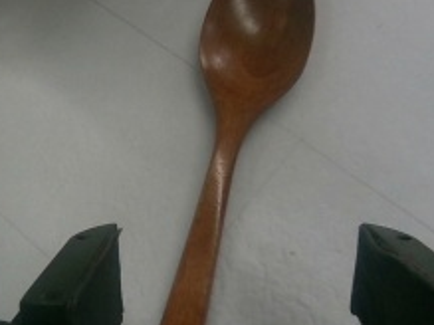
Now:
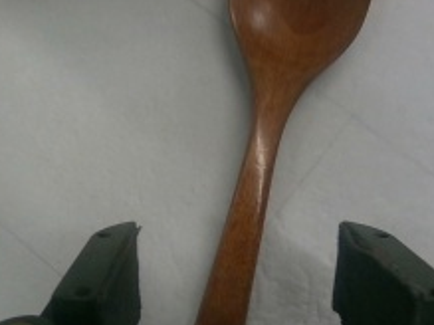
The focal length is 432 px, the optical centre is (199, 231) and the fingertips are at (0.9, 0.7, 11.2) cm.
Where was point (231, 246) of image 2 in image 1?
[196, 238]
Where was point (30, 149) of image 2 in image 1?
[39, 166]
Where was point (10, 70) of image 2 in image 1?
[28, 105]
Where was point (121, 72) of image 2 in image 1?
[115, 107]
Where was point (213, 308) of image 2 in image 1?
[181, 290]
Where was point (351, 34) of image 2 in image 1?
[296, 75]
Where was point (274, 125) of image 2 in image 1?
[232, 144]
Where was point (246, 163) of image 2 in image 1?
[210, 173]
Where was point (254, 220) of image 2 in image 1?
[215, 217]
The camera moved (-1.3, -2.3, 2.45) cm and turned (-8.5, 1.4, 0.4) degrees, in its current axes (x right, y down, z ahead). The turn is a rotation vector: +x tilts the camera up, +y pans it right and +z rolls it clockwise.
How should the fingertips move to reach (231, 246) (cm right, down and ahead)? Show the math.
Same point in image 1: (196, 238)
Lens distortion: small
With the camera's turn undone = (196, 238) rotated by (8.5, -1.4, -0.4) degrees = (185, 174)
Parallax in y = 174 − 246 = -72 px
Pixels from centre = 174 − 231 = -57 px
Depth = (focal length × move down − pixels from centre × move ahead) ÷ parallax = (432 × (-2.3) − (-57) × 2.45) ÷ (-72) = (-993.6 − (-139.65)) ÷ (-72) = -853.95 ÷ (-72) = 11.9 cm
Right of the camera = (x − centre x) × depth ÷ focal length = (231 − 199) × 11.9 ÷ 432 = 0.9 cm
Down from the camera = (y − centre y) × depth ÷ focal length = (246 − 231) × 11.9 ÷ 432 = 0.4 cm
From the fingertips = (right, down, depth) − fingertips = (0.9, 0.4, 11.9) − (0.9, 0.7, 11.2) = (0.0, -0.3, 0.7) cm
Is that point where the fingertips would close? maybe
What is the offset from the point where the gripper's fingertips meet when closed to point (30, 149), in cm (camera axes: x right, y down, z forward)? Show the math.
Same point in image 1: (39, 166)
Lens distortion: small
With the camera's turn undone = (39, 166) rotated by (8.5, -1.4, -0.4) degrees = (20, 99)
Parallax in y = 99 − 149 = -50 px
Pixels from centre = 99 − 231 = -132 px
Depth = (focal length × move down − pixels from centre × move ahead) ÷ parallax = (432 × (-2.3) − (-132) × 2.45) ÷ (-50) = (-993.6 − (-323.4)) ÷ (-50) = -670.2 ÷ (-50) = 13.4 cm
Right of the camera = (x − centre x) × depth ÷ focal length = (30 − 199) × 13.4 ÷ 432 = -5.2 cm
Down from the camera = (y − centre y) × depth ÷ focal length = (149 − 231) × 13.4 ÷ 432 = -2.5 cm
From the fingertips = (right, down, depth) − fingertips = (-5.2, -2.5, 13.4) − (0.9, 0.7, 11.2) = (-6.1, -3.2, 2.2) cm
Is that point where the fingertips would close? no
